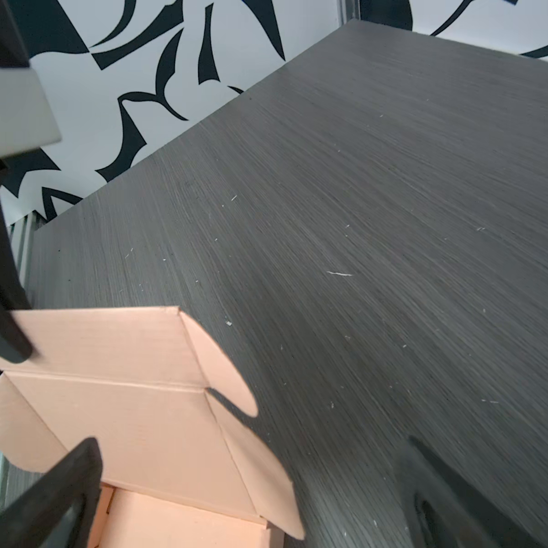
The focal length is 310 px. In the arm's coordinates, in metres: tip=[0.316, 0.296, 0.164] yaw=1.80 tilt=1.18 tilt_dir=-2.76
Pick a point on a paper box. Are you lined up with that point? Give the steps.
Paper box: at (116, 377)
Spot straight below the gripper: (321, 501)
Offset right in the picture: about -0.069 m
Offset up in the picture: about 0.037 m
Picture right, in the arm's axes = (cos(yaw), sin(yaw)) = (cos(1.80), sin(1.80)) = (-0.227, 0.974)
Picture up, in the arm's axes = (-sin(yaw), cos(yaw)) = (-0.974, -0.227)
Move = offset right * picture right + offset up * picture up = -0.069 * (-0.227, 0.974) + 0.037 * (-0.974, -0.227) = (-0.020, -0.076) m
New position = tip + move = (0.316, 0.296) + (-0.020, -0.076) = (0.296, 0.220) m
Distance to move = sqrt((-0.020)^2 + (-0.076)^2) = 0.079 m
Lined up (within 0.02 m)? 0.079 >= 0.02, so no
